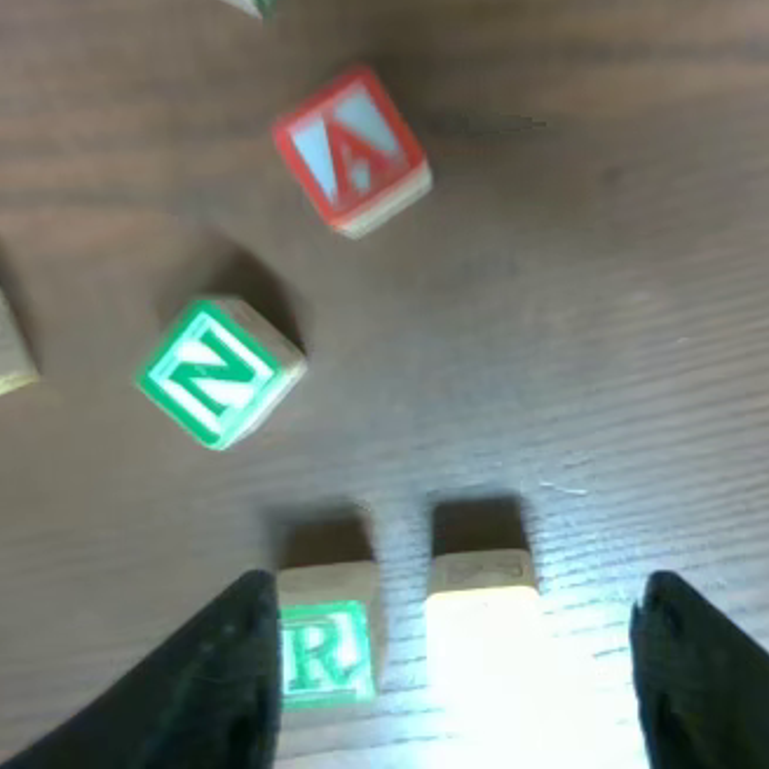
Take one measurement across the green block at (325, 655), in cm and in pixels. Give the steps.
Actual size ≈ 2.8 cm
Edge pixels: (320, 603), (330, 703)
Size in pixels = sqrt((330 - 320)^2 + (703 - 603)^2) = 100 px
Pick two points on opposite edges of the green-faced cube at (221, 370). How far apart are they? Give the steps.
Actual size ≈ 3.2 cm
Edge pixels: (174, 330), (268, 411)
Size in pixels = sqrt((268 - 174)^2 + (411 - 330)^2) = 124 px
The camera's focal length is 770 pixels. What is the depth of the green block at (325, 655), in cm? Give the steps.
Depth = focal length * actual size / size in pixels = 770 * 2.8 / 100 = 21.6 cm
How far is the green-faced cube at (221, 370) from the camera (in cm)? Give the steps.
Depth = focal length * actual size / size in pixels = 770 * 3.2 / 124 = 19.9 cm
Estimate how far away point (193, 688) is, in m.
0.07
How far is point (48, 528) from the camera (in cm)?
23.0
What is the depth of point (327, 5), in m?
0.22
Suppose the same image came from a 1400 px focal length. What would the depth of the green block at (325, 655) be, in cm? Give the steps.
Depth = focal length * actual size / size in pixels = 1400 * 2.8 / 100 = 39.2 cm
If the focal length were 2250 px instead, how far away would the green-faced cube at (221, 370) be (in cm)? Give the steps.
Depth = focal length * actual size / size in pixels = 2250 * 3.2 / 124 = 58.1 cm
